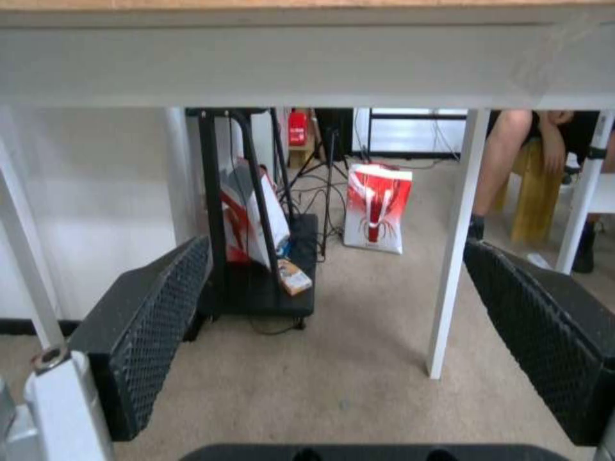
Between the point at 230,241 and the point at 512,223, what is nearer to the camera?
the point at 230,241

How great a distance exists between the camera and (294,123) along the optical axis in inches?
98.84

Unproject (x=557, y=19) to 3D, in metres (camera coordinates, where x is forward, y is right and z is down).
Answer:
(0.153, 0.124, -0.079)

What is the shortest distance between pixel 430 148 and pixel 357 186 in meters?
1.700

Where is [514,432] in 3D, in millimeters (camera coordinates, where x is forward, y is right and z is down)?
(787, 526, 389)

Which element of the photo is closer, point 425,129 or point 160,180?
point 160,180

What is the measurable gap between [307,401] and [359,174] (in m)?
0.861

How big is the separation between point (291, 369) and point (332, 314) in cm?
26.0

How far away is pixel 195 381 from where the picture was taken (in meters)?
0.927

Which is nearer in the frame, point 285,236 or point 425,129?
point 285,236

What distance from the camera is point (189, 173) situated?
1.027 meters

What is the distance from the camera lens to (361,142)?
111.45 inches

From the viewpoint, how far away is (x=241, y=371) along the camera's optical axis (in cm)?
96.1

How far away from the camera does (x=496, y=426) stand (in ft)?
2.629

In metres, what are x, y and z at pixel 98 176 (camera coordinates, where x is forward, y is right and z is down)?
(0.888, -0.609, -0.117)

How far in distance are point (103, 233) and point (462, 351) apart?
3.869ft

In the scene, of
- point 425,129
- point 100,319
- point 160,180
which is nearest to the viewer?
point 100,319

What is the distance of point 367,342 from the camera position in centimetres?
105.8

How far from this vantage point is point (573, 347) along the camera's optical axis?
72mm

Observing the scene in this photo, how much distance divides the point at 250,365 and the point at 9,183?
0.806 m

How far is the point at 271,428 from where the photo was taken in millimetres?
811

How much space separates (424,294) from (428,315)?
11.3 centimetres

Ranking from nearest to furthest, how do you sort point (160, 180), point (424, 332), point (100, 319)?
point (100, 319)
point (160, 180)
point (424, 332)
